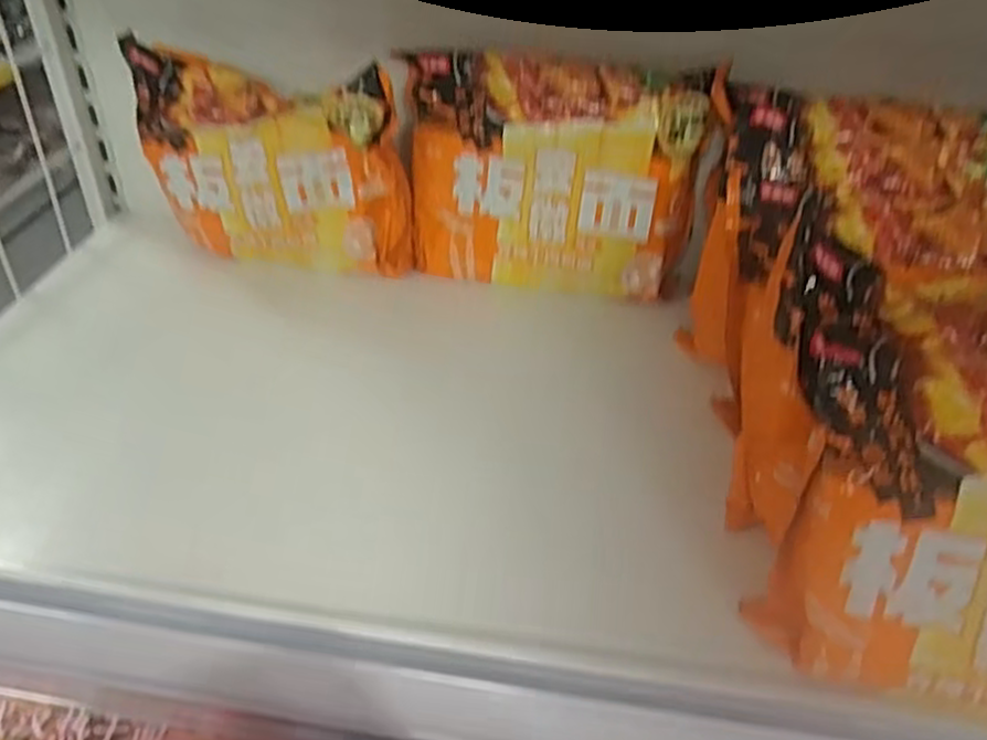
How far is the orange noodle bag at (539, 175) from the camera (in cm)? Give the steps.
Edge pixels: (410, 175), (697, 175)
Physical size ≈ 16.6 cm
Apparent size = 697 - 410 = 287 px
Focal length ≈ 830 px
Depth = focal length * physical size / apparent size = 830 * 16.6 / 287 = 48.0 cm
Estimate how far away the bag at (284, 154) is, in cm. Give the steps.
Edge pixels: (118, 39), (412, 267)
Physical size ≈ 22.0 cm
Apparent size = sqrt((412 - 118)^2 + (267 - 39)^2) = 372 px
Depth = focal length * physical size / apparent size = 830 * 22.0 / 372 = 49.1 cm
